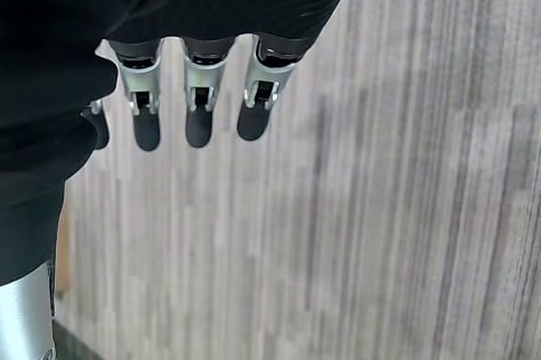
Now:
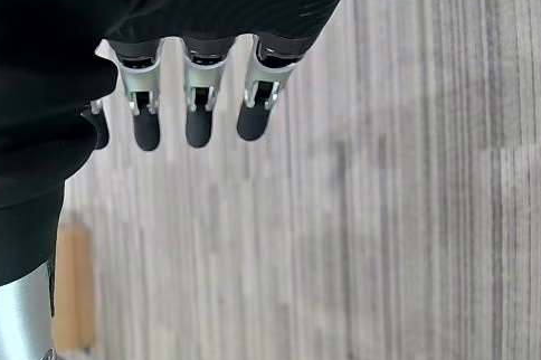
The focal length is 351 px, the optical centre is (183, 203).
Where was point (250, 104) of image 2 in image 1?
on the gripper
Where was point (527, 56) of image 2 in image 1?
[513, 16]
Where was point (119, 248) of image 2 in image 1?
[95, 198]
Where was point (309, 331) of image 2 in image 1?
[272, 282]
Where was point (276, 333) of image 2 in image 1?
[242, 284]
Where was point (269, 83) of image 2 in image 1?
on the gripper
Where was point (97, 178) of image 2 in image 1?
hidden
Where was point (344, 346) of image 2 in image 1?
[304, 296]
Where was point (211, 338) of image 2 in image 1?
[180, 287]
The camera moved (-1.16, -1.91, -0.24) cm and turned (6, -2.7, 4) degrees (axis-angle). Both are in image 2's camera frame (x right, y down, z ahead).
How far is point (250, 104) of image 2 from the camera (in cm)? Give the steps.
In image 1: it moves with the camera, so can't triangulate
Depth by eye ≈ 16.3 cm
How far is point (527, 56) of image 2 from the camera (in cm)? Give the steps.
In image 1: (513, 16)
Lens distortion: small
Corrected for the turn = (513, 16) rotated by (-6, 2.7, -4) degrees = (514, 31)
Shift in y = 31 − 56 = -25 px
Pixels from centre = 31 − 203 = -172 px
Depth = (focal length × move down − pixels from centre × move ahead) / shift = (351 × (-1.91) − (-172) × (-0.24)) / (-25) = (-670.41 − 41.28) / (-25) = -711.69 / (-25) = 28.5 cm
